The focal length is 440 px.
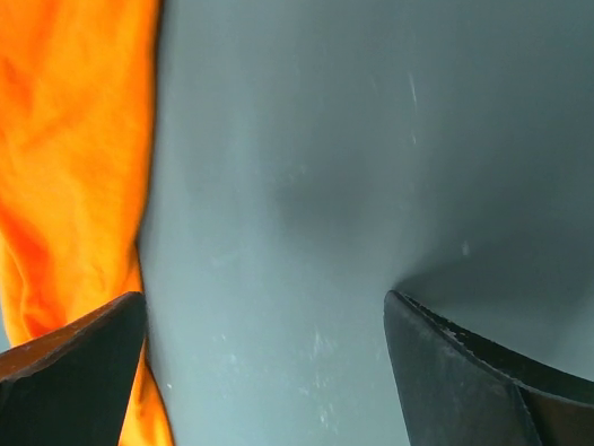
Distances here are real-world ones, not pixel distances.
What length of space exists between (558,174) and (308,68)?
72 millimetres

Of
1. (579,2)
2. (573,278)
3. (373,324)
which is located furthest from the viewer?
(373,324)

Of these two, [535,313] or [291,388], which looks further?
[291,388]

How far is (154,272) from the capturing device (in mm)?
220

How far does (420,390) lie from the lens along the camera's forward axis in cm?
11.5

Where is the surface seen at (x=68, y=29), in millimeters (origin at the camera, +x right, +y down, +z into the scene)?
(-83, -70, 157)

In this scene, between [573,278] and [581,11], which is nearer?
[581,11]

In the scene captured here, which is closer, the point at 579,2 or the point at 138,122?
the point at 579,2

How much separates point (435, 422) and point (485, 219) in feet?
0.182

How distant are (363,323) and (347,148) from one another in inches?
2.59

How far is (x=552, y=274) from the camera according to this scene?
12.1cm

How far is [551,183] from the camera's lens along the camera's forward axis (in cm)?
11.2

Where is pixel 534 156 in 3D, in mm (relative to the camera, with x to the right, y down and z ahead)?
(58, -16, 111)

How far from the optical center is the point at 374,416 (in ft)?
0.592

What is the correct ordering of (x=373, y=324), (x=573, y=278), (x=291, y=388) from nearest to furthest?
(x=573, y=278) → (x=373, y=324) → (x=291, y=388)

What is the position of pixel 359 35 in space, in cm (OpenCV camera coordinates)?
(1.7, -5.0, 12.1)

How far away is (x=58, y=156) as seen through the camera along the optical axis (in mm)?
190

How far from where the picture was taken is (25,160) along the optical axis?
204 mm

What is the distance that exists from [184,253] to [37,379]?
124 millimetres

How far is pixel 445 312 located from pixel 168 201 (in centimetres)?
12.0

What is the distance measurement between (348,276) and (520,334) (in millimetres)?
56

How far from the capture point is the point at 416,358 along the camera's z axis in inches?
4.65

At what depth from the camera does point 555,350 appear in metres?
0.129
